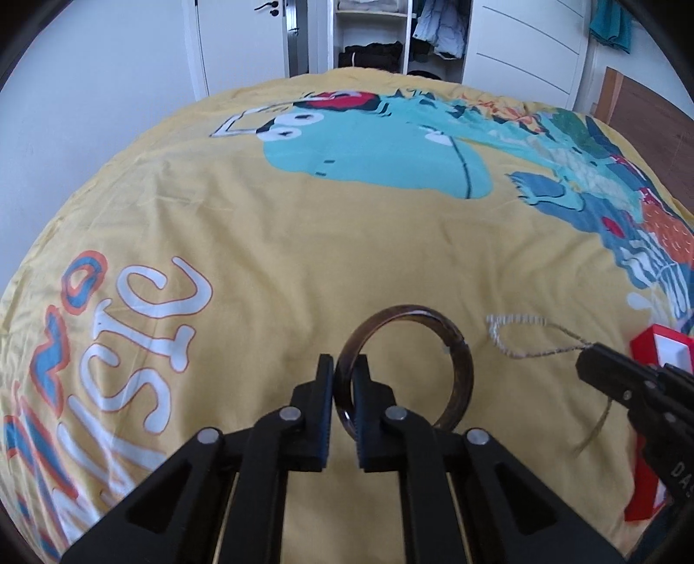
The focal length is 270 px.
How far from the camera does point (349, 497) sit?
0.113 metres

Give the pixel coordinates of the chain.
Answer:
(520, 339)

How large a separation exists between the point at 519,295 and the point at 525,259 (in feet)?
0.155

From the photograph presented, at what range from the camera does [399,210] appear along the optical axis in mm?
239

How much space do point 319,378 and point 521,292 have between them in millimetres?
189

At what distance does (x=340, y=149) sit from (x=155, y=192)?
0.253 metres

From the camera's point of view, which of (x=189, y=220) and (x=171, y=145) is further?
(x=171, y=145)

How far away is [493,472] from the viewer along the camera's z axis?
48 millimetres

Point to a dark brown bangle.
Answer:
(459, 369)

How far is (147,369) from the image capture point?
0.470 feet

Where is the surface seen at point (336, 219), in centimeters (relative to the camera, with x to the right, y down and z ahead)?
(-0.6, -6.5, 23.1)

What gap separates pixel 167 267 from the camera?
195mm

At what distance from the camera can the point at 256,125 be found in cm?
39.4

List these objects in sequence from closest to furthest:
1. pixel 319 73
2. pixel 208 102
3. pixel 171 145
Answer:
1. pixel 171 145
2. pixel 208 102
3. pixel 319 73

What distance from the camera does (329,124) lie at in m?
0.377

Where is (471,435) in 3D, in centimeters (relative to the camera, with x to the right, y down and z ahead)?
(3.8, 4.2, 6.4)

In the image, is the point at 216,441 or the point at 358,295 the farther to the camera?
the point at 358,295

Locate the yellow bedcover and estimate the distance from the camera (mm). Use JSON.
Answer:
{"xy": [303, 242], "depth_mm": 215}

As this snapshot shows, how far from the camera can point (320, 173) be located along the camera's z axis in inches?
10.94

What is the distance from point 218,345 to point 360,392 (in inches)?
4.52
